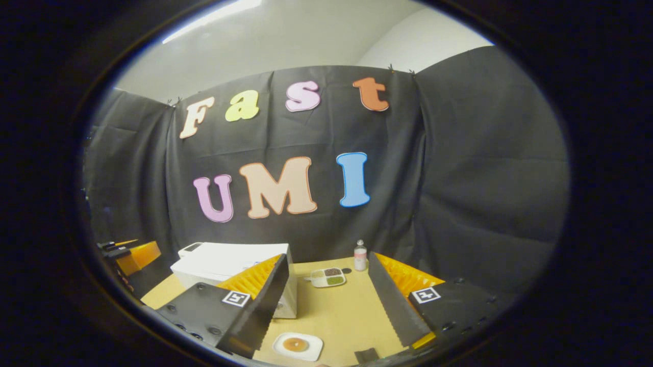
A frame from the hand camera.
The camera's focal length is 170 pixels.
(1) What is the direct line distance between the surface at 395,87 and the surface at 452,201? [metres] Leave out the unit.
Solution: 0.823
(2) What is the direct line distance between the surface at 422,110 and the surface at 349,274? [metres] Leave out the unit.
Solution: 1.131
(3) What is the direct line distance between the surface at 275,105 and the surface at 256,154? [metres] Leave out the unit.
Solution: 0.320
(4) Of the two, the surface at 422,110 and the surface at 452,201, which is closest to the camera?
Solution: surface at 452,201
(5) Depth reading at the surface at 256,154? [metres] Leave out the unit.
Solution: 0.752
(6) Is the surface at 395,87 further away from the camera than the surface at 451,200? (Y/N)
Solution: Y
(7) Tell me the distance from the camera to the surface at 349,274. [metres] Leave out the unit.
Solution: 0.674
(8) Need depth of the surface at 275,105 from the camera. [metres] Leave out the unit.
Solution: 0.745
